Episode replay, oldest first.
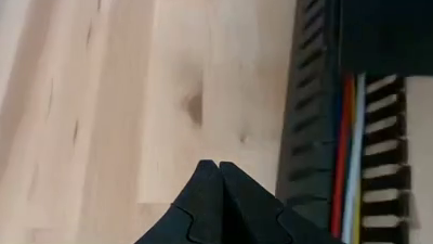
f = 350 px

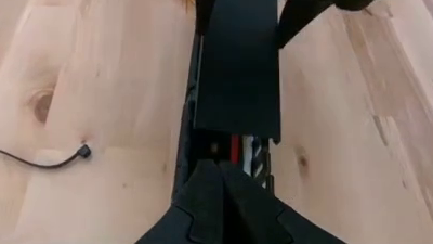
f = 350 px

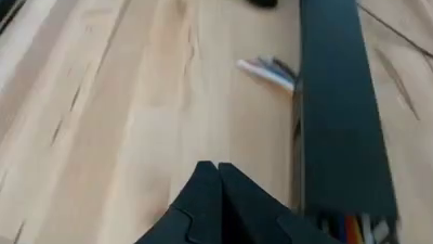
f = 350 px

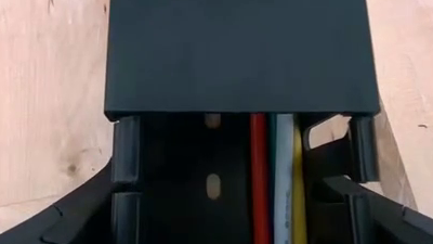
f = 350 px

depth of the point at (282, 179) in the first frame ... 22.4 centimetres
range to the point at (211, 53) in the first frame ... 27.8 centimetres
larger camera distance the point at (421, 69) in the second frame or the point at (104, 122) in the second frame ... the point at (421, 69) in the second frame
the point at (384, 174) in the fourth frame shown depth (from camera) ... 11.3 centimetres
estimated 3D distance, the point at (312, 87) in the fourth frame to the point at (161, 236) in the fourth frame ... 5.3 centimetres
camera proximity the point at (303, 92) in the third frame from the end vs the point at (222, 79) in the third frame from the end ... the point at (222, 79) in the third frame from the end
